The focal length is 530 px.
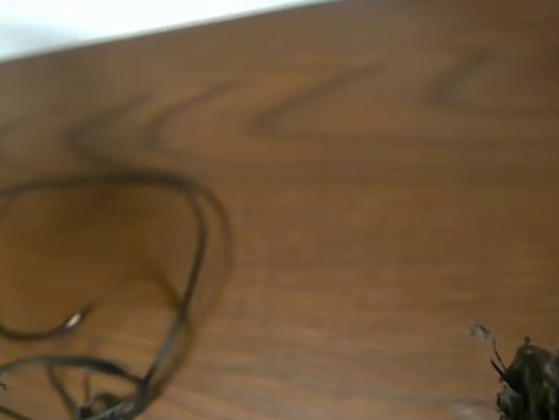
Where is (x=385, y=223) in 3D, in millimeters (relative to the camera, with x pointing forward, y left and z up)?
(383, -74, -10)

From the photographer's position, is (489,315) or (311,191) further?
(311,191)

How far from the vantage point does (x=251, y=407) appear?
38.1cm

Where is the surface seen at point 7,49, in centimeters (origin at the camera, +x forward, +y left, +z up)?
(54.9, 29.8, 17.6)

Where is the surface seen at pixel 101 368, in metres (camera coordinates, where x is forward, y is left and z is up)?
(0.429, 0.149, -0.133)

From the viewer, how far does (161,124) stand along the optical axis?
1.539 feet

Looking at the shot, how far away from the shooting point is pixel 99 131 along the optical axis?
0.49m

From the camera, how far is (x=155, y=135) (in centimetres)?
46.9

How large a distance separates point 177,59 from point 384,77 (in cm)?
19.1

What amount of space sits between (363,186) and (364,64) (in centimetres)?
9.9

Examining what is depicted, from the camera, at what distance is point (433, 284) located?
362 mm

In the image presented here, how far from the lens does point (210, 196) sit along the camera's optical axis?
1.427ft

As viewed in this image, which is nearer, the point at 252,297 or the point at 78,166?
the point at 252,297

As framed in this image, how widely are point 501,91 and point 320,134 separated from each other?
12.8 centimetres

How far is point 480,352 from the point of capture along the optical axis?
1.126 ft

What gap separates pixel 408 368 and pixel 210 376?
0.475 feet

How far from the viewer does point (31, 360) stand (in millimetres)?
455

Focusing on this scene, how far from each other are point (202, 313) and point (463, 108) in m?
0.24

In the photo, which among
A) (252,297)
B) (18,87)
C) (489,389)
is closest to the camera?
(489,389)

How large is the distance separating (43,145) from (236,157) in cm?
21.9

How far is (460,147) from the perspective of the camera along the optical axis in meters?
0.38

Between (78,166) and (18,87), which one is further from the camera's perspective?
(18,87)

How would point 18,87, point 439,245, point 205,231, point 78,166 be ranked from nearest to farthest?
point 439,245 < point 205,231 < point 78,166 < point 18,87
